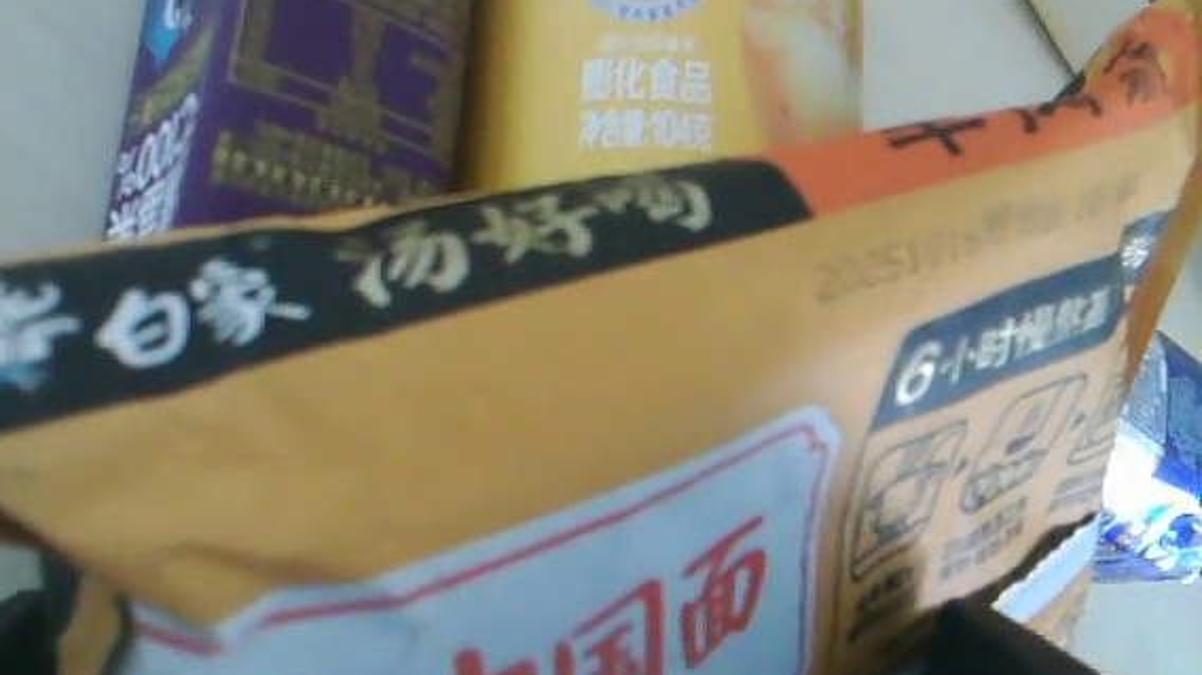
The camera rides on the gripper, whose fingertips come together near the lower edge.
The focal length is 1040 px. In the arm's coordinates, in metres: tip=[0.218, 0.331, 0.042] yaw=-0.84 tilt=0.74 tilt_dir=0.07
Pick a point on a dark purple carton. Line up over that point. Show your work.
Dark purple carton: at (297, 87)
Spot straight below the gripper: (516, 664)
Gap right in the image: about -0.031 m
Gap up in the image: about 0.061 m
Image right, in the arm's axes = (cos(yaw), sin(yaw)) = (cos(-0.84), sin(-0.84)) = (0.667, -0.745)
Image up, in the arm's axes = (-sin(yaw), cos(yaw)) = (0.745, 0.667)
Move = gap right * image right + gap up * image up = -0.031 * (0.667, -0.745) + 0.061 * (0.745, 0.667) = (0.025, 0.064) m
Target = tip + move = (0.218, 0.331) + (0.025, 0.064) = (0.243, 0.395) m
Distance to move = sqrt(0.025^2 + 0.064^2) = 0.069 m
Lined up already (within 0.02 m)? 0.069 >= 0.02, so no
